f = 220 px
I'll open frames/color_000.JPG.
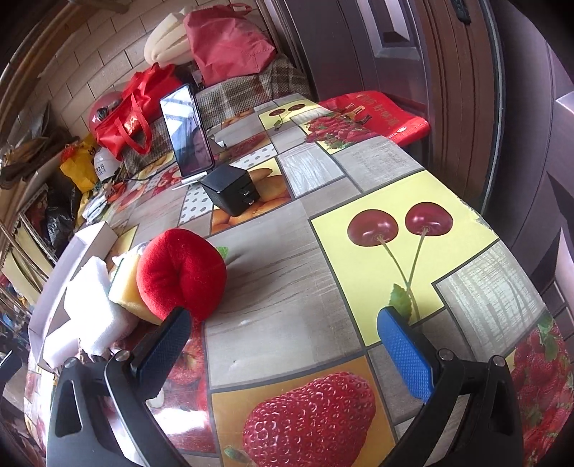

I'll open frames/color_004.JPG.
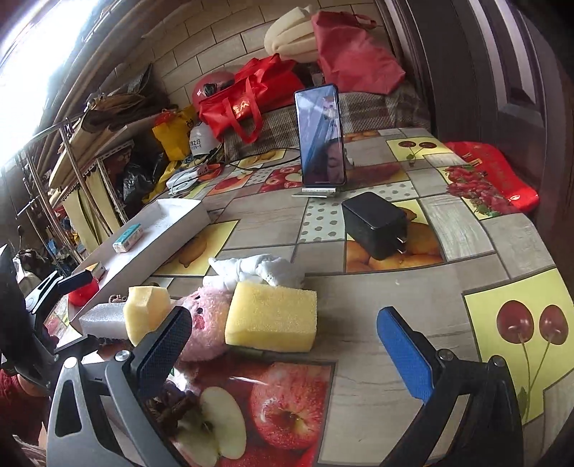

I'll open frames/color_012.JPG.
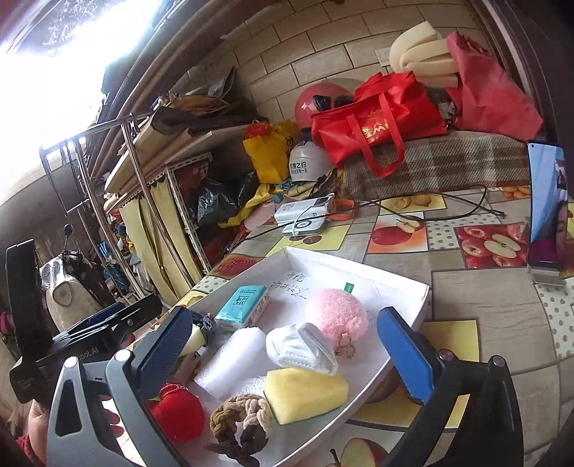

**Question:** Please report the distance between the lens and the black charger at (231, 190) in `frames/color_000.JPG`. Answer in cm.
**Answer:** 22 centimetres

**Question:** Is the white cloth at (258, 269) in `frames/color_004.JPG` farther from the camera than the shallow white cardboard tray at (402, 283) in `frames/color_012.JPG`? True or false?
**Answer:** false

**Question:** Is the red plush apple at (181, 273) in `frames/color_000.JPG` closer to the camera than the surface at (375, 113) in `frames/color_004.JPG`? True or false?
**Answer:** true

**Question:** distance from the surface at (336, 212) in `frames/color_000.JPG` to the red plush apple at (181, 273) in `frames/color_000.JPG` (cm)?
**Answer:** 13 centimetres

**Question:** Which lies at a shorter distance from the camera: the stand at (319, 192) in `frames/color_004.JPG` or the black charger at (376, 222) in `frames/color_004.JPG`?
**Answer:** the black charger

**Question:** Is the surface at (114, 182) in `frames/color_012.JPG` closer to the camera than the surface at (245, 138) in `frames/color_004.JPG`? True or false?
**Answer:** false

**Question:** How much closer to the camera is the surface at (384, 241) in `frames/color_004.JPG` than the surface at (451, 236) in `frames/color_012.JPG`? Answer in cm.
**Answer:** 10 centimetres

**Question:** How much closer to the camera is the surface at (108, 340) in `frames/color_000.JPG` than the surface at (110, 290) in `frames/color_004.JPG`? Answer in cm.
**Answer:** 11 centimetres

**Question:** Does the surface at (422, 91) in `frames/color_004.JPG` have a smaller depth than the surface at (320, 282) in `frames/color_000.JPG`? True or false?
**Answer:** false

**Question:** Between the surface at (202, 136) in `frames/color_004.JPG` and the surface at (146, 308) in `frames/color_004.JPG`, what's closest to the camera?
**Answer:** the surface at (146, 308) in `frames/color_004.JPG`

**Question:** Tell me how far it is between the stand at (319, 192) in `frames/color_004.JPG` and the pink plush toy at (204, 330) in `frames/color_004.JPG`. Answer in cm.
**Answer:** 24 centimetres

